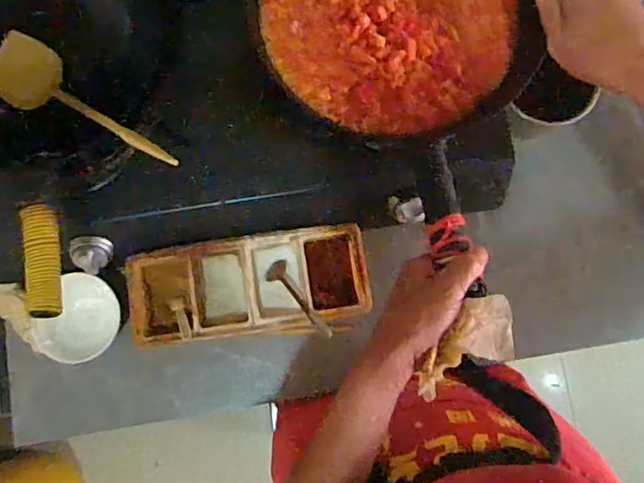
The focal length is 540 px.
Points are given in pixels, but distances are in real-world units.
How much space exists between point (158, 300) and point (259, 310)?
0.459 ft

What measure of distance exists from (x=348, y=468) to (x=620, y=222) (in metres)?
0.644

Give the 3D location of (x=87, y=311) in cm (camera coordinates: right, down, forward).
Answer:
(-30.9, 9.2, 71.4)

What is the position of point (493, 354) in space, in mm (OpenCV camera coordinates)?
(147, 97, 464)

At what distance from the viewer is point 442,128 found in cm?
61.7

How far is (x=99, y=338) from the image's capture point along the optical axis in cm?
71.5

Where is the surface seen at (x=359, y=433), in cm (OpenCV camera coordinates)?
(3.0, 15.4, 43.4)

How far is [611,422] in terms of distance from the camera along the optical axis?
78.3cm

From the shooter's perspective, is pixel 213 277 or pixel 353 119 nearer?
pixel 353 119

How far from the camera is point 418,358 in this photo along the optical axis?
1.508 ft

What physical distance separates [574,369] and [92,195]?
73.3 centimetres

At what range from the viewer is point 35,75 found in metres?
0.633

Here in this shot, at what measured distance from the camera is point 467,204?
0.712 metres

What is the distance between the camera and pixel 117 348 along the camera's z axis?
758 mm

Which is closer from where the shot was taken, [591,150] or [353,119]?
[353,119]

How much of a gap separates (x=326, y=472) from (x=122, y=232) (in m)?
0.425

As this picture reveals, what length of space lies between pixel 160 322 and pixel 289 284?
0.176 meters

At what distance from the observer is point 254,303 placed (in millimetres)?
706

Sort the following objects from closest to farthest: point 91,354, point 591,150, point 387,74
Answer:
1. point 387,74
2. point 91,354
3. point 591,150

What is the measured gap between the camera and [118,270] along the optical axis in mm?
703

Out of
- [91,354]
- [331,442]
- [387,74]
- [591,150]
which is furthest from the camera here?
[591,150]

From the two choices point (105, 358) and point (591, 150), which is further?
point (591, 150)
